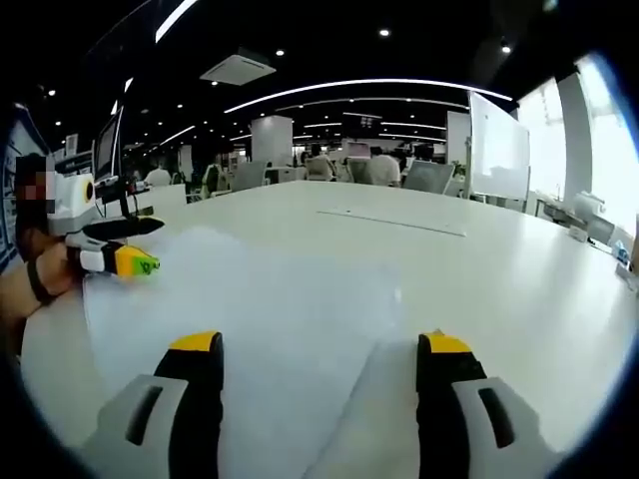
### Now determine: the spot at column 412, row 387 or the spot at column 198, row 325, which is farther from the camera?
the spot at column 198, row 325

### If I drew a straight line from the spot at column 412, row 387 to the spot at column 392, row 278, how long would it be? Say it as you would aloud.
five inches

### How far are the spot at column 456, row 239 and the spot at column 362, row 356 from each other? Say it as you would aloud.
eleven inches

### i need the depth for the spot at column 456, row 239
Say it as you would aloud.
twelve inches

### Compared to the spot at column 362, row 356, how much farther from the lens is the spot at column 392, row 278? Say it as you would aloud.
three inches

